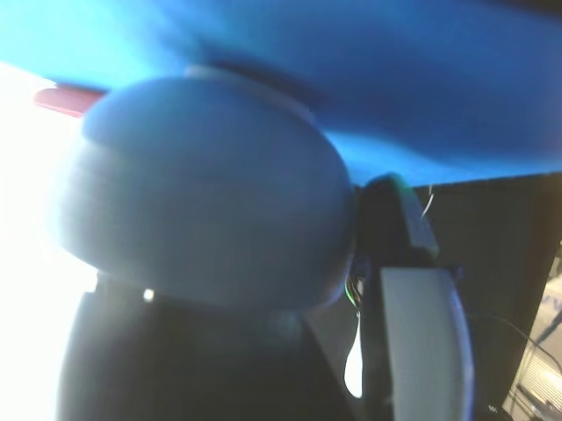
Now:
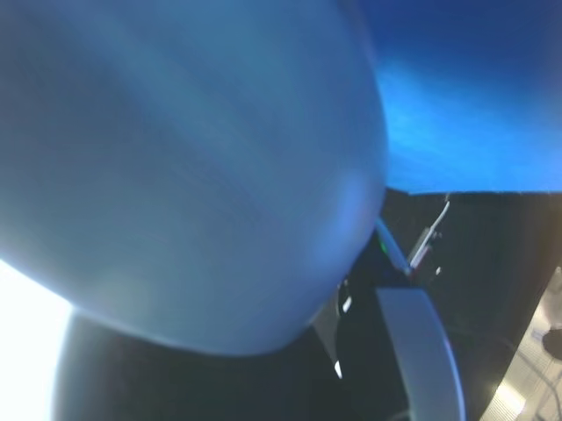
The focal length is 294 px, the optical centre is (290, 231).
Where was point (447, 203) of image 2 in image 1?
[431, 195]
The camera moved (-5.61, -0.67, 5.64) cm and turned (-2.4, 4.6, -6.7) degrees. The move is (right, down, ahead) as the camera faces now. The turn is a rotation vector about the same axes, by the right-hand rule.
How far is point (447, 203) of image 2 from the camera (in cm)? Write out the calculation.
In image 1: (431, 195)
Lens distortion: small
Corrected for the turn = (431, 195) rotated by (2.4, -4.6, 6.7) degrees = (407, 199)
Parallax in x = 407 − 447 = -40 px
Pixels from centre = 407 − 290 = 117 px
Depth = (focal length × move right − pixels from centre × move ahead) / parallax = (294 × (-5.61) − 117 × 5.64) / (-40) = (-1649.34 − 659.88) / (-40) = -2309.22 / (-40) = 57.7 cm
